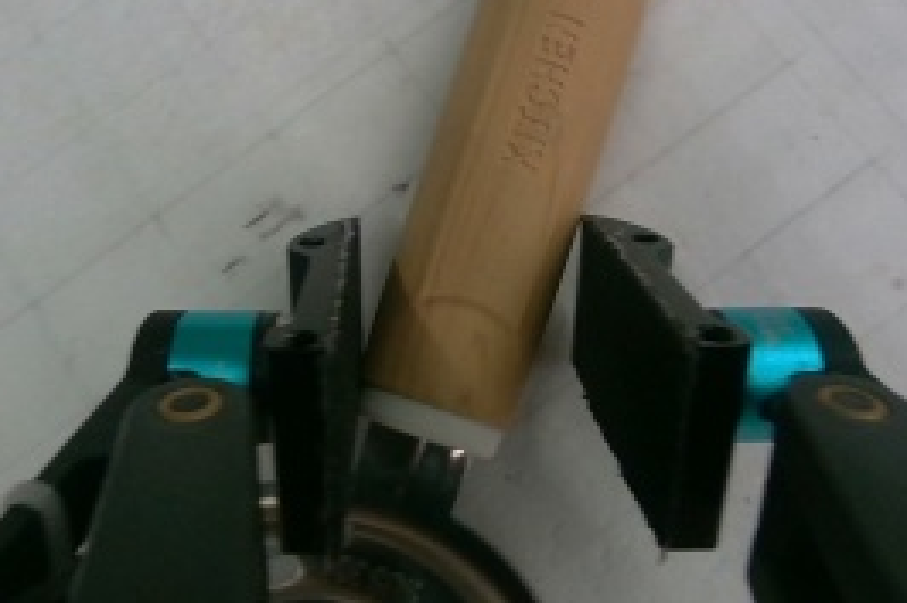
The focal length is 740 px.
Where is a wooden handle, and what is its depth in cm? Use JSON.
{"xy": [513, 158], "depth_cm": 8.8}
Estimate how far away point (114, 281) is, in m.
0.117
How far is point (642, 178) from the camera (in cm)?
11.2
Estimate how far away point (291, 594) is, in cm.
8.9
